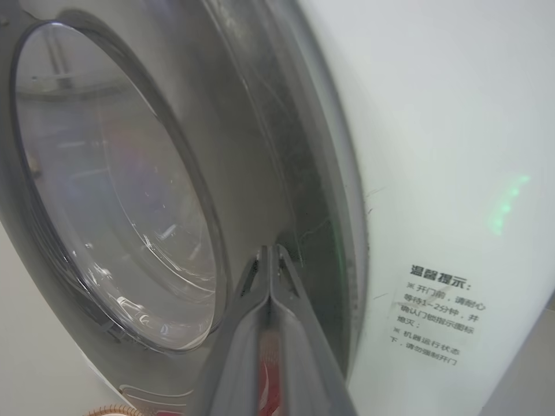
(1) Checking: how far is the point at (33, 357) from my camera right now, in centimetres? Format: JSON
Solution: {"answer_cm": 56.6}
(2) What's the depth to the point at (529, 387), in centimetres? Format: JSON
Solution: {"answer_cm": 57.0}
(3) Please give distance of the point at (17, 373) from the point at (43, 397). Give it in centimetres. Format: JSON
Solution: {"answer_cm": 10.9}
